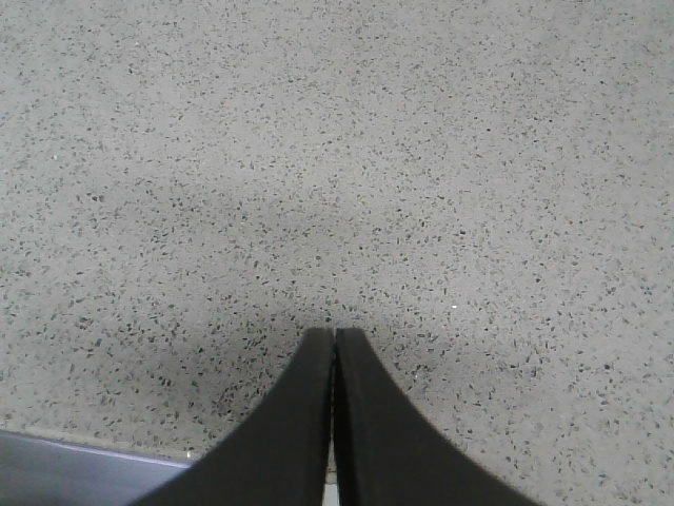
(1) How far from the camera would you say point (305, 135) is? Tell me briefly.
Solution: The distance between the lens and point (305, 135) is 12.2 in.
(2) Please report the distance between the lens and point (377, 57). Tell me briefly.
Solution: From where the picture was taken, point (377, 57) is about 13.5 in away.
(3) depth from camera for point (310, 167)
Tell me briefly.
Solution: Along the camera's viewing axis, point (310, 167) is 11.8 in out.
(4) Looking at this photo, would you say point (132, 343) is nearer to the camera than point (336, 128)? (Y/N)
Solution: Y
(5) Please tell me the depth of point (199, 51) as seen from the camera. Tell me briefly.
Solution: In camera coordinates, point (199, 51) has a depth of 13.2 in.
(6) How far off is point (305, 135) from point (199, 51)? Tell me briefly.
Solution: The 3D distance between point (199, 51) and point (305, 135) comes to 3.7 in.
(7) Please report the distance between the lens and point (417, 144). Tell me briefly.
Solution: The z-distance from the camera to point (417, 144) is 12.2 in.
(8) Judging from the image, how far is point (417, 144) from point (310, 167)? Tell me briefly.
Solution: The direct distance between point (417, 144) and point (310, 167) works out to 2.6 in.
